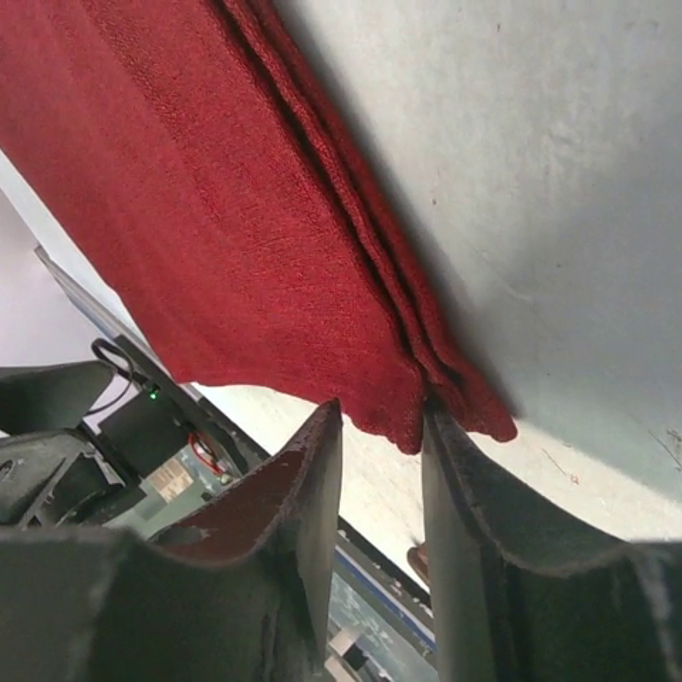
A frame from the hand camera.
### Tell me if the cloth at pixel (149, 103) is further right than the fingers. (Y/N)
N

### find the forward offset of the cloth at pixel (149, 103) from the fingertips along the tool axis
approx. 7.2 cm

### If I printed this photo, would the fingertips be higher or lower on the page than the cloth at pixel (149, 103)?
lower

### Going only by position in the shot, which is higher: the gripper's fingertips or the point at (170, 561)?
the gripper's fingertips

